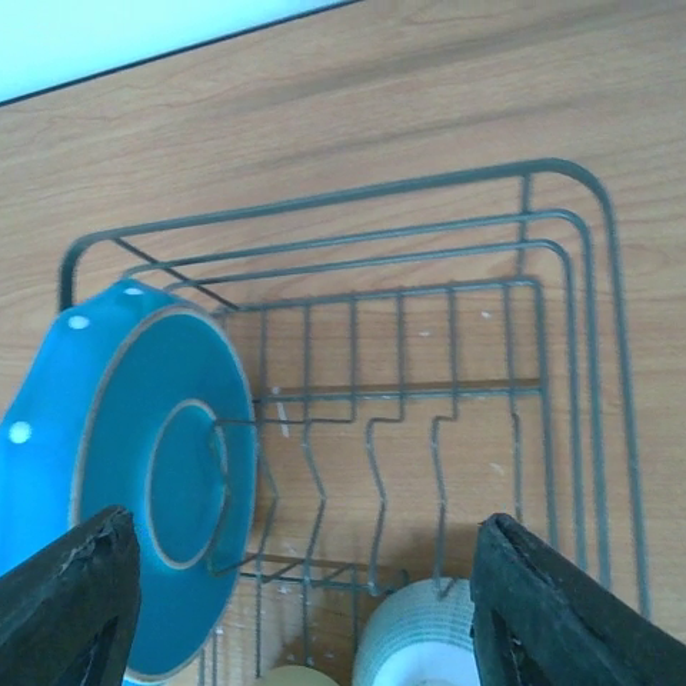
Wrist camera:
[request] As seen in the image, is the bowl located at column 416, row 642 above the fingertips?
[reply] No.
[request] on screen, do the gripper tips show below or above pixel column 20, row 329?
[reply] In the picture, the gripper tips are below pixel column 20, row 329.
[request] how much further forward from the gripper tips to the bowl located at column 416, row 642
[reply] The bowl located at column 416, row 642 is 3.9 in ahead.
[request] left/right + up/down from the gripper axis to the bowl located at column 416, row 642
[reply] It's 2.1 in right and 7.0 in down in the gripper's frame.
